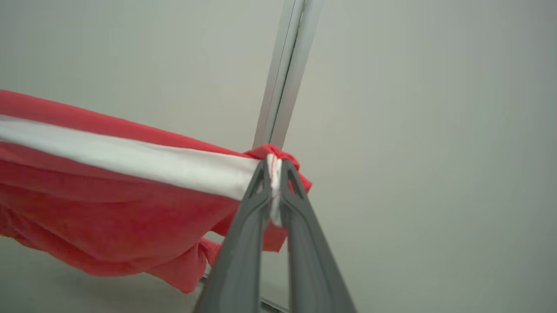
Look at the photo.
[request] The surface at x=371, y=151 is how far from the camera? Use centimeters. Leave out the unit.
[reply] 45.0
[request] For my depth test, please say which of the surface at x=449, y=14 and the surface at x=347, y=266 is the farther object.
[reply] surface at x=347, y=266
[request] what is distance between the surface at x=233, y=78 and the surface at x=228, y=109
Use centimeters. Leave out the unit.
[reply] 6.7
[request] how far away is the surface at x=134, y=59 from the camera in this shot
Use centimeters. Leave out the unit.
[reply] 49.1
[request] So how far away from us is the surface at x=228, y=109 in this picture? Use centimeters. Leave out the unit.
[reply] 48.4
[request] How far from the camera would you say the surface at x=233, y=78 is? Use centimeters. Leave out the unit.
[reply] 46.2
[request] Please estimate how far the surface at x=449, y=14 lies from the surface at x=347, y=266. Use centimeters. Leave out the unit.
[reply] 57.6
